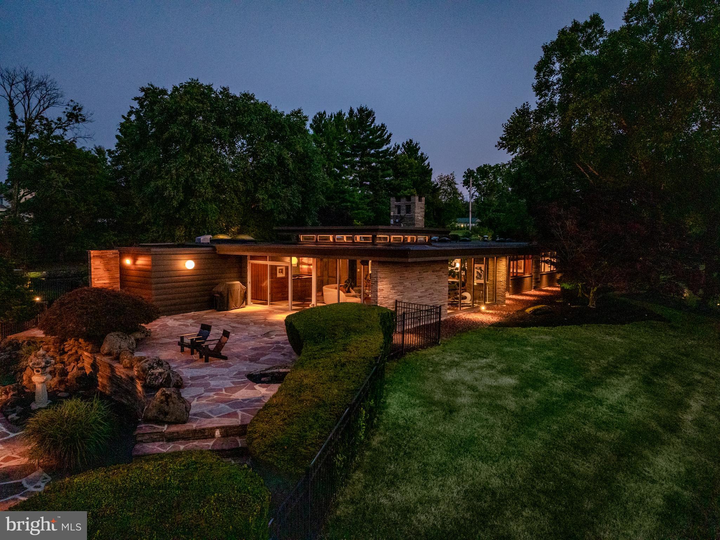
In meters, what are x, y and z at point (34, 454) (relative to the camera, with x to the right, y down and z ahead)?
(-4.63, 2.63, 5.61)

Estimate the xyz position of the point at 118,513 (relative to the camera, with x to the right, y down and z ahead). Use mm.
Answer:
(-1639, 1652, 2680)

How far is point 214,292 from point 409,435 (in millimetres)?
11826

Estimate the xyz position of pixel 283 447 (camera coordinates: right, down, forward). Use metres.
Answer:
(-0.79, 1.84, 4.09)

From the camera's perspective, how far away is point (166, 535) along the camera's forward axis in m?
2.53

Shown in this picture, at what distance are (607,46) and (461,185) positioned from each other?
206 ft

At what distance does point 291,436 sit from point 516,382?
6.19 m

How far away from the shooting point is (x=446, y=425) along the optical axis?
6.66 m

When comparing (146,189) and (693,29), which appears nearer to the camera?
(693,29)

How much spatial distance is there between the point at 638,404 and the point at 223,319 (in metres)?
12.1

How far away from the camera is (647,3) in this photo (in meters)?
16.2

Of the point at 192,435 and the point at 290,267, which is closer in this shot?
the point at 192,435

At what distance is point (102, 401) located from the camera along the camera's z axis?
25.4 feet

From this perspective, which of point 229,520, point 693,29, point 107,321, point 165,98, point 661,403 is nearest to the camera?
point 229,520

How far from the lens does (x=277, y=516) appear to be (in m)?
2.91

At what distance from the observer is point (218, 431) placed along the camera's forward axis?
5.81 metres

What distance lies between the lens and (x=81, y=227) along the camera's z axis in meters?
28.3

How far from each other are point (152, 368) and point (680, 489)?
27.7 ft

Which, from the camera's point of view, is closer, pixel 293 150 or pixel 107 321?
pixel 107 321

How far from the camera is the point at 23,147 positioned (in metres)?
26.3

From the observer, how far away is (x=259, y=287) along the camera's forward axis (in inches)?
678

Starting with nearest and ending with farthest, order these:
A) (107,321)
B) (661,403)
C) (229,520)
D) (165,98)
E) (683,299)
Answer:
(229,520) < (661,403) < (107,321) < (683,299) < (165,98)

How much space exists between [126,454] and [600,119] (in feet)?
60.9
